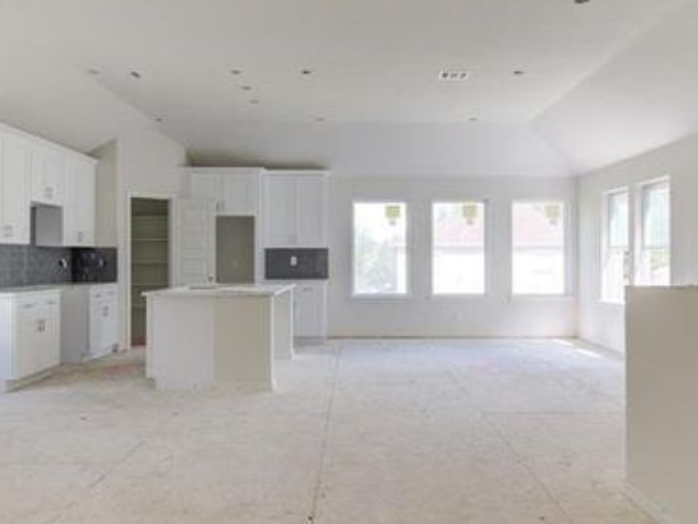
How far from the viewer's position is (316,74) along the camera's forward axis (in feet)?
20.5

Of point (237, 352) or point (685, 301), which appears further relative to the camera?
point (237, 352)

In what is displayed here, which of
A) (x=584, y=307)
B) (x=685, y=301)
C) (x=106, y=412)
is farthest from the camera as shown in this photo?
(x=584, y=307)

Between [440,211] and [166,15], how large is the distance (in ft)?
19.5

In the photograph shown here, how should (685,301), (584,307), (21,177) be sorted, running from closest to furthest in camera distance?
(685,301) → (21,177) → (584,307)

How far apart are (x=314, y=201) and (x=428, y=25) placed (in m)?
4.96

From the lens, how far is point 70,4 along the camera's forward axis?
4.56 metres

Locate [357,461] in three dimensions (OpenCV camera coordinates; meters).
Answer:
(0.05, 1.23, 4.09)

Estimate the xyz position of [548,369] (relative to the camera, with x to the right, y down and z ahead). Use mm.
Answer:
(2227, 1184, 7329)

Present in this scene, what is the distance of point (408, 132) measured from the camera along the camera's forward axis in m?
8.76

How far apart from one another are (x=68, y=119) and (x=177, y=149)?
2.40 meters

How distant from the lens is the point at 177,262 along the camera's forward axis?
30.5ft

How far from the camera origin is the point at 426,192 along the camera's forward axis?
9.90 meters

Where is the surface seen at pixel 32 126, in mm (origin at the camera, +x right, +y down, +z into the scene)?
(-3342, -1436, 6955)

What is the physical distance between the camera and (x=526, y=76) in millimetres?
6337

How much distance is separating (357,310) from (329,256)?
0.94m

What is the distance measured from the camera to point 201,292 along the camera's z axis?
659 centimetres

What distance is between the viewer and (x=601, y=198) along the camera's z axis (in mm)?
8977

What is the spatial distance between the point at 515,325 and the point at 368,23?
6.22 meters

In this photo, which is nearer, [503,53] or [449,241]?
[503,53]

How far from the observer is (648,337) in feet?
10.9

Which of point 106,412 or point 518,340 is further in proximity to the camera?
point 518,340

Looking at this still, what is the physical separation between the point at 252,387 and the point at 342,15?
11.5 ft
